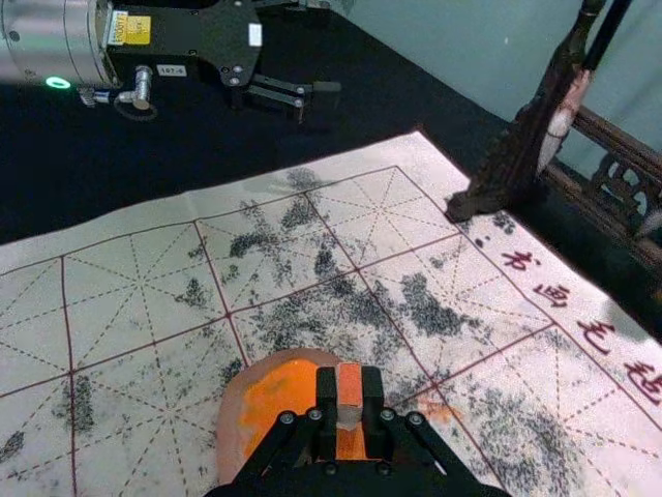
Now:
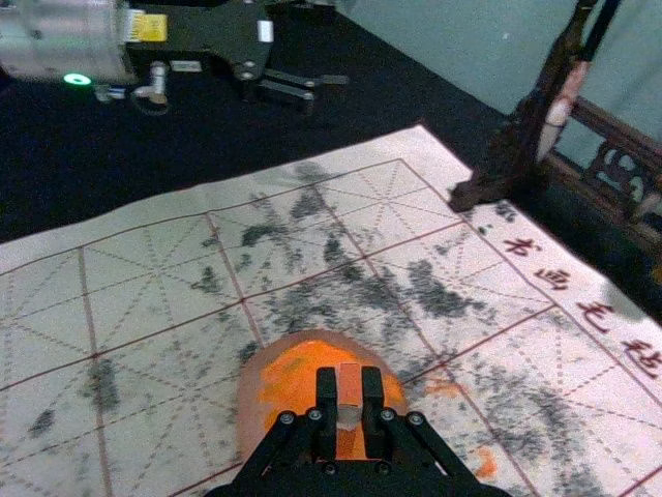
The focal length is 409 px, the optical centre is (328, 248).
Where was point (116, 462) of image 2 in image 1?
[88, 489]
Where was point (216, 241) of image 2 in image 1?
[203, 251]
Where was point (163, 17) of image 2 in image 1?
[148, 19]
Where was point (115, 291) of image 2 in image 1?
[96, 303]
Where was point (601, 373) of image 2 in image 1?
[601, 397]
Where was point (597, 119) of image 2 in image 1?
[600, 130]
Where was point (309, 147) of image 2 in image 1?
[302, 153]
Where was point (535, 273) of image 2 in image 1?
[534, 289]
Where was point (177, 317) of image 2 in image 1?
[159, 332]
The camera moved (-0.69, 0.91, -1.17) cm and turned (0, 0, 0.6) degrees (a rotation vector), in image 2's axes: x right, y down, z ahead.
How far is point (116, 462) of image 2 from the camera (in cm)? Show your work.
Match in image 1: (88, 489)
Lens distortion: small
Corrected for the turn = (88, 489) rotated by (0, 0, -0.6) degrees = (91, 492)
Shift in y = 492 − 462 = 30 px
Pixels from centre = 492 − 248 = 244 px
Depth = (focal length × move down − pixels from centre × move ahead) ÷ shift = (409 × 0.91 − 244 × (-1.17)) ÷ 30 = (372.19 − (-285.48)) ÷ 30 = 657.67 ÷ 30 = 21.9 cm
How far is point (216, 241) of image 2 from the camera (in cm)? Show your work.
Match in image 1: (203, 251)
Lens distortion: small
Corrected for the turn = (203, 251) rotated by (0, 0, -0.6) degrees = (203, 252)
Shift in x = 203 − 216 = -13 px
Pixels from centre = 203 − 328 = -125 px
Depth = (focal length × move right − pixels from centre × move ahead) ÷ shift = (409 × (-0.69) − (-125) × (-1.17)) ÷ (-13) = (-282.21 − 146.25) ÷ (-13) = -428.46 ÷ (-13) = 33.0 cm
